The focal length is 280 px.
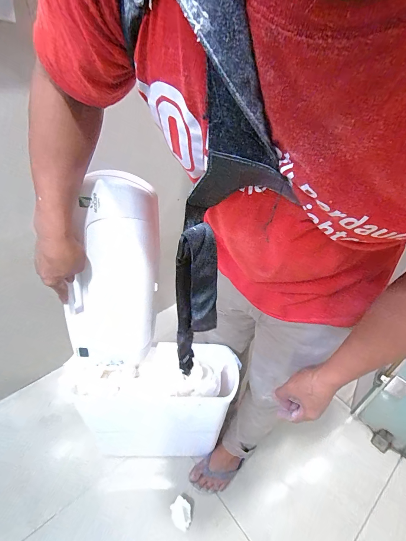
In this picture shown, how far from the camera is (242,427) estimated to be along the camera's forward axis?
2.786ft

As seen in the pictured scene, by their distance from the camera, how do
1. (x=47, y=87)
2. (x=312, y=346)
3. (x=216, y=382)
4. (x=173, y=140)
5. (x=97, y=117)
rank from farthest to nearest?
(x=216, y=382), (x=312, y=346), (x=97, y=117), (x=47, y=87), (x=173, y=140)

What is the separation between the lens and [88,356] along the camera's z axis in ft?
2.015

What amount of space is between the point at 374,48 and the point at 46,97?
1.274 feet

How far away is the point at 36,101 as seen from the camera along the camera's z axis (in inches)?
14.60

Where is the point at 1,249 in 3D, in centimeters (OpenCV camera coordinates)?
(-83.7, -8.5, 117.3)

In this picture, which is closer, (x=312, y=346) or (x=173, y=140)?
(x=173, y=140)

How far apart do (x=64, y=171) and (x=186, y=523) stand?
95.0cm

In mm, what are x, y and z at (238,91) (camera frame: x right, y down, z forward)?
(23, -116, 184)

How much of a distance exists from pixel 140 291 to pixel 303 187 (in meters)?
0.415

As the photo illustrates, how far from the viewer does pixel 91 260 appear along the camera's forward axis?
0.504 meters

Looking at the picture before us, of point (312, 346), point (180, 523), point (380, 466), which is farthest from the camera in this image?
point (380, 466)

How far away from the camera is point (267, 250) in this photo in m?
0.357

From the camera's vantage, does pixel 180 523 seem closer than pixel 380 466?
Yes

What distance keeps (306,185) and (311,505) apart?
43.80 inches

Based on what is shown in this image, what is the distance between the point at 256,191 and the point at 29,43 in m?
0.655

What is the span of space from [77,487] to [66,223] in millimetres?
886

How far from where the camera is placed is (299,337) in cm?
54.1

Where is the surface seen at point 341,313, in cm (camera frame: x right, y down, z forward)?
(22.7, 7.0, 46.4)

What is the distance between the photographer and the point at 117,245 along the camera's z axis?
1.657ft

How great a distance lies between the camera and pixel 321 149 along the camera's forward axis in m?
0.183

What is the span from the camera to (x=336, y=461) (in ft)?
3.256

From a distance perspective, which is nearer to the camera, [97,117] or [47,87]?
[47,87]
